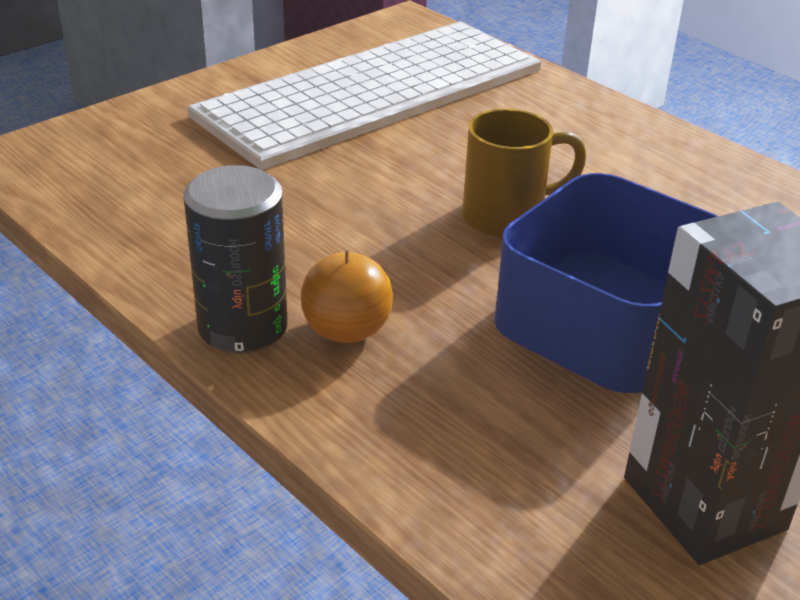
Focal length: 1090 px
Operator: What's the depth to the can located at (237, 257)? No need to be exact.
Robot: 729 millimetres
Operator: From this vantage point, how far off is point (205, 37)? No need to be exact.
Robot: 2381 millimetres
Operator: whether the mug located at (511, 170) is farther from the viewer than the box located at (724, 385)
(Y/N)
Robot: Y
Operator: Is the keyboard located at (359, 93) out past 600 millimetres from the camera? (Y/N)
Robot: Y
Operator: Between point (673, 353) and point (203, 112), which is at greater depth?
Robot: point (203, 112)
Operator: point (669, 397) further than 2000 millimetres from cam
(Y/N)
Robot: N
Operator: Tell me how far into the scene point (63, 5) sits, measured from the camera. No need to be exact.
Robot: 2835 millimetres
